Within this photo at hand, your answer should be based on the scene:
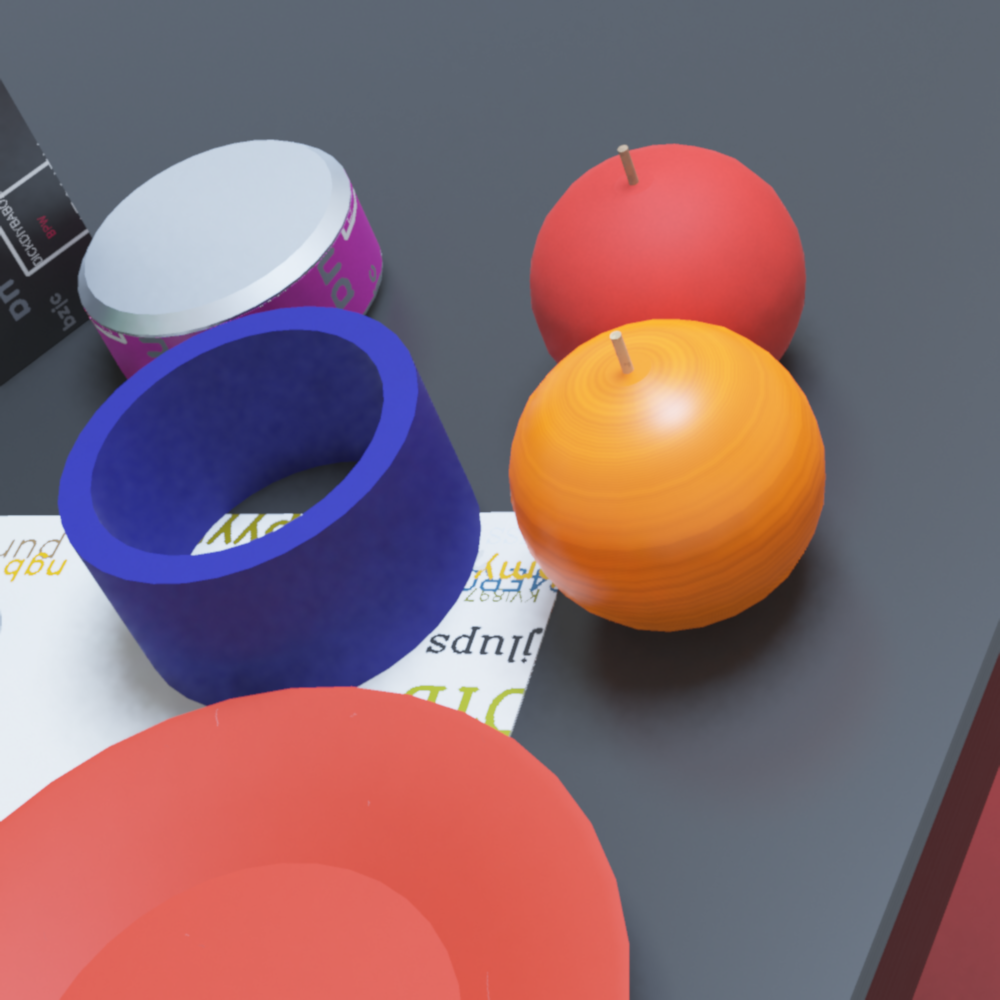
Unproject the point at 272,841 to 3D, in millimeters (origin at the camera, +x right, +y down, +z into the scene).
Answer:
(-51, 76, 449)

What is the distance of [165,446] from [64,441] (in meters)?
0.081

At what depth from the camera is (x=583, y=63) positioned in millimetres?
643

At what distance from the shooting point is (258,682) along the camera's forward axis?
477mm

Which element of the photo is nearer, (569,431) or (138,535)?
(569,431)

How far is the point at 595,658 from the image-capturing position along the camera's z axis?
18.33 inches

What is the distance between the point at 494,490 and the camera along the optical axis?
0.516 metres

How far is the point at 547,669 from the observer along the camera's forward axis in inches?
18.42

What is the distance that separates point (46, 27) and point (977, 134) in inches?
15.33

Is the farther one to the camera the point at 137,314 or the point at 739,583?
the point at 137,314

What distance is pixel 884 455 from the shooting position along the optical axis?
1.580 feet

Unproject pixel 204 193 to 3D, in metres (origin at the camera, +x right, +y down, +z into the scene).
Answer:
(-0.087, -0.090, 0.592)

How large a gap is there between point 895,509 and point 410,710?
0.401 ft

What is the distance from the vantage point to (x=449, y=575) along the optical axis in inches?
19.18

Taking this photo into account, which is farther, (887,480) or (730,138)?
(730,138)

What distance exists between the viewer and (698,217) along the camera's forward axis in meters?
0.471

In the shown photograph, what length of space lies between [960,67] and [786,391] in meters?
0.189

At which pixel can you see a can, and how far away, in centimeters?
[227, 248], 56.8 centimeters
